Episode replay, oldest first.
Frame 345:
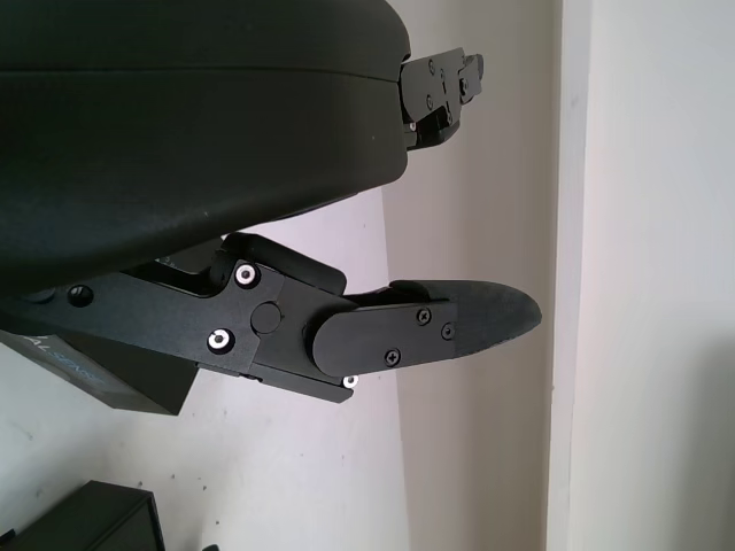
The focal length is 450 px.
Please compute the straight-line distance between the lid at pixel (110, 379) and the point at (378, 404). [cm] 33.8 centimeters
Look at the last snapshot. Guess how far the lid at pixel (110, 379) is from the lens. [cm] 16.6 centimeters
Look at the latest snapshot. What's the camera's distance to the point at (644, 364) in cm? 47.8 centimeters
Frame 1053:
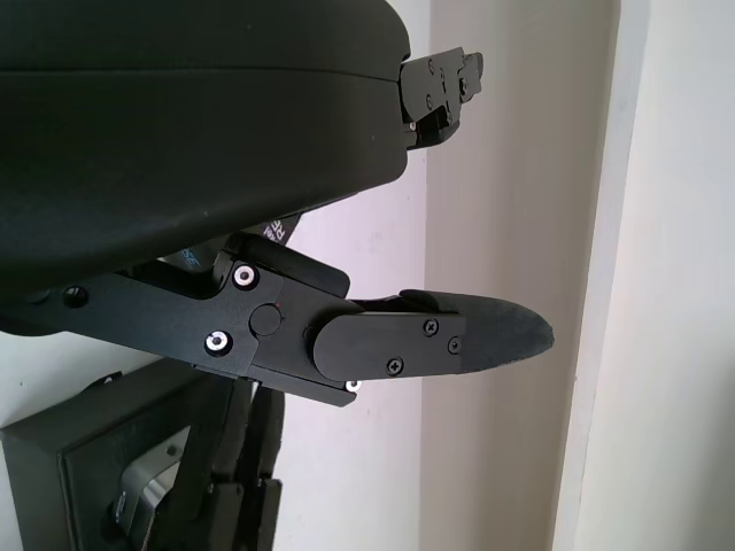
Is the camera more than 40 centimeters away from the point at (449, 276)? yes
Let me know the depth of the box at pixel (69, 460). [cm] 14.7 centimeters
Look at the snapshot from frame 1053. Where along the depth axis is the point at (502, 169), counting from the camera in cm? 46.8 centimeters
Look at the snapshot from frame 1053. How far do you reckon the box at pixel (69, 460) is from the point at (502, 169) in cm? 43.5 centimeters
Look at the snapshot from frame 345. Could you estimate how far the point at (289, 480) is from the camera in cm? 32.0 centimeters
